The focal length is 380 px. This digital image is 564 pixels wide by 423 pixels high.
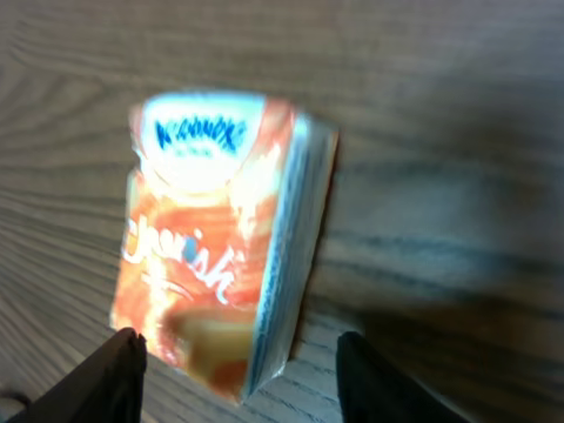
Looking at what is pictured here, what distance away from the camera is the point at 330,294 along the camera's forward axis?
0.360ft

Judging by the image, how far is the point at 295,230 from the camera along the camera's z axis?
0.312ft

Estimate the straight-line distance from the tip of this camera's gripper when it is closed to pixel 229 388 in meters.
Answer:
0.011

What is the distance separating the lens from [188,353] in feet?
0.324

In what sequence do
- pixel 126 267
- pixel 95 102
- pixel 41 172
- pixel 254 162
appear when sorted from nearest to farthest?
pixel 254 162
pixel 126 267
pixel 95 102
pixel 41 172

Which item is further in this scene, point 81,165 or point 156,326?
point 81,165

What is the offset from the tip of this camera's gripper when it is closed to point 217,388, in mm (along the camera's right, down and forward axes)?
(-8, 11, 2)

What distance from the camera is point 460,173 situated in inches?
3.69

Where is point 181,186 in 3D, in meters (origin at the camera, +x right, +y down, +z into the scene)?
(-0.026, -0.006, 0.096)

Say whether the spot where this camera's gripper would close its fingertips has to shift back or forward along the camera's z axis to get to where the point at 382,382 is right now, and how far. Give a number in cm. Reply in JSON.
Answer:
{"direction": "back", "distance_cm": 2.6}

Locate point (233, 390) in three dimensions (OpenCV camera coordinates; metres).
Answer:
(-0.012, 0.045, 0.095)

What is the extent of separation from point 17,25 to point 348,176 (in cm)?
19.4

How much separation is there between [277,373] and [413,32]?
0.098 m

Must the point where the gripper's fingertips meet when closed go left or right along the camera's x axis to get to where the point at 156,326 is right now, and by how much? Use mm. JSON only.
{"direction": "left", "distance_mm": 26}

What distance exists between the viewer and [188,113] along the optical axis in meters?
0.094

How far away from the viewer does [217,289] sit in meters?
0.094

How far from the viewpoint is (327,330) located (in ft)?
0.362

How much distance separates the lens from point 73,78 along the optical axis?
0.533ft

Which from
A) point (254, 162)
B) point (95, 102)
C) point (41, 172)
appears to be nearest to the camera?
point (254, 162)

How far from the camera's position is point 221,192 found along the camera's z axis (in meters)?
0.092

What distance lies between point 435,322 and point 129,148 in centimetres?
12.2

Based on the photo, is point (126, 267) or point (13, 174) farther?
point (13, 174)

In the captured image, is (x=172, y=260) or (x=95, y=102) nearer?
(x=172, y=260)

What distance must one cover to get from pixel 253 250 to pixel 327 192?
0.100ft

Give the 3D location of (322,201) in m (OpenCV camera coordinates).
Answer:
(0.011, -0.003, 0.107)

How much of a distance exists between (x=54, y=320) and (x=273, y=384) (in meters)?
0.121

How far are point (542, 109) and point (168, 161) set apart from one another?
0.284ft
